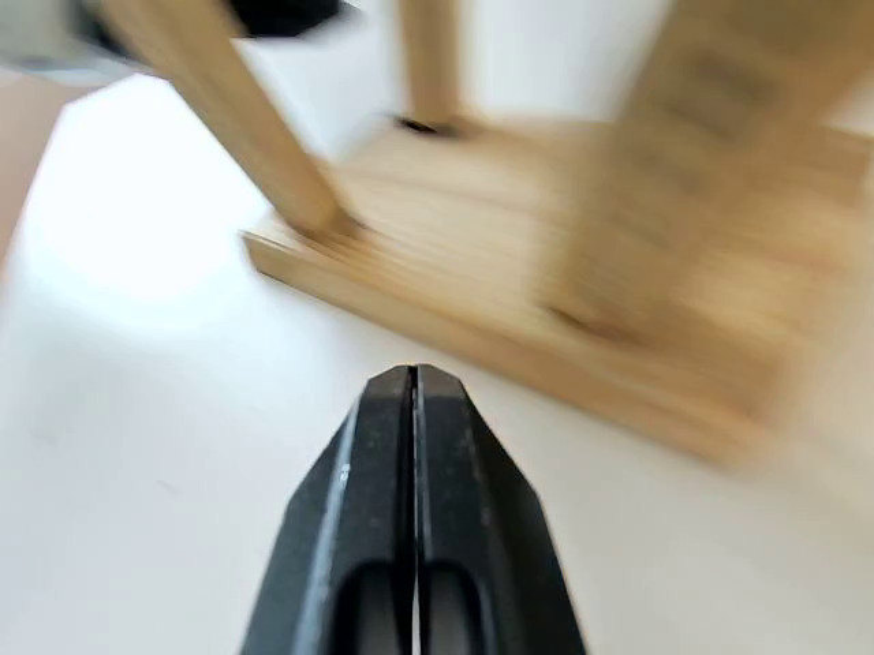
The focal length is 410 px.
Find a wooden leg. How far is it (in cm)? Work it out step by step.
Position in the image: (429, 21)
Edge pixels: (406, 65), (458, 64)
Apparent size = √((458 − 406)² + (65 − 64)²) = 52 px
Real size ≈ 2.7 cm
Distance from the camera = focal length × real size ÷ apparent size = 410 × 2.7 ÷ 52 = 21.3 cm
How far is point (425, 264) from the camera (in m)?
0.17
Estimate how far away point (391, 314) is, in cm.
16.9
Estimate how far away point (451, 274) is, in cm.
15.9
